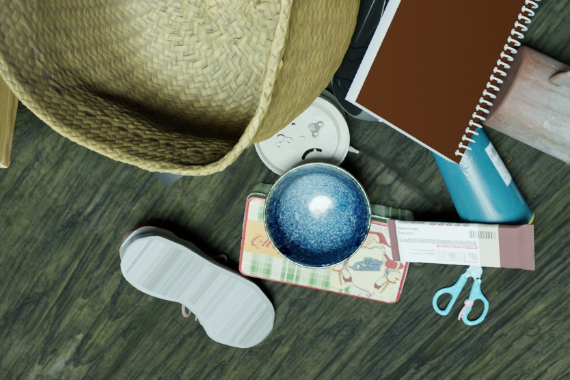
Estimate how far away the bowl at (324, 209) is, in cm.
68.9
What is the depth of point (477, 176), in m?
0.656
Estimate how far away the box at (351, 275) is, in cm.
76.4
